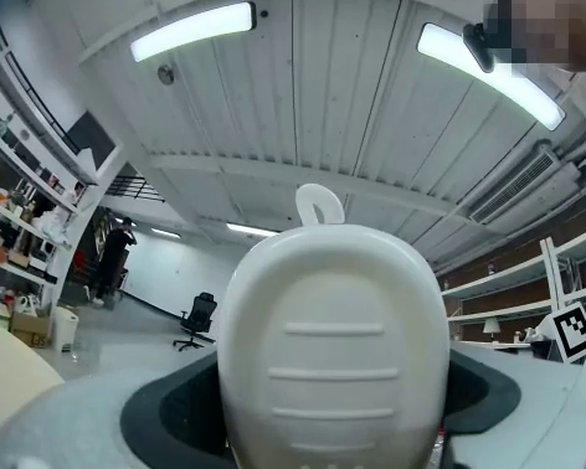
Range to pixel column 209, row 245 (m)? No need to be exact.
4.9
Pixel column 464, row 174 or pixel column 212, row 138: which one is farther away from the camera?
pixel column 212, row 138
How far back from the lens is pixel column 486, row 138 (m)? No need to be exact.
1.1
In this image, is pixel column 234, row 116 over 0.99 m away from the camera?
Yes.
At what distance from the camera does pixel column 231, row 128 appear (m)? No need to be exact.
2.0
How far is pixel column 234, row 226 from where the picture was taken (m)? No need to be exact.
3.4
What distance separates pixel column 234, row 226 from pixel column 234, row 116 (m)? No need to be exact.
1.9
